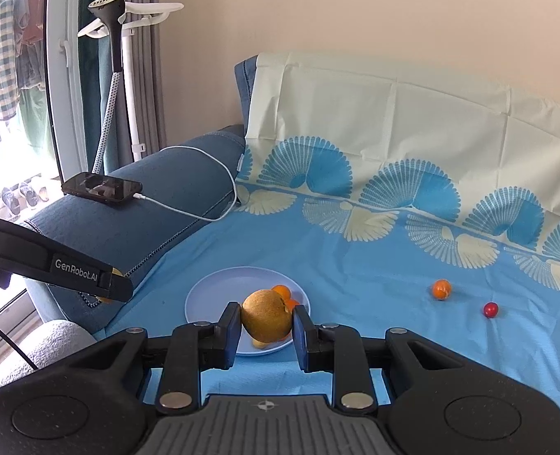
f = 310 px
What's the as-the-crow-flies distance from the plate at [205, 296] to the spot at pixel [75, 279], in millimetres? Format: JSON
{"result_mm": 381}
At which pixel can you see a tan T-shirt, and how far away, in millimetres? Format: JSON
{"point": null, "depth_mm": null}
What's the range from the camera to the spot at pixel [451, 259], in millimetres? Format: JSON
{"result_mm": 621}
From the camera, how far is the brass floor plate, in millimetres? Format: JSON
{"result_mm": null}
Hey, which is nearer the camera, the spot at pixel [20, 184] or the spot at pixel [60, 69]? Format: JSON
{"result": "spot at pixel [60, 69]"}
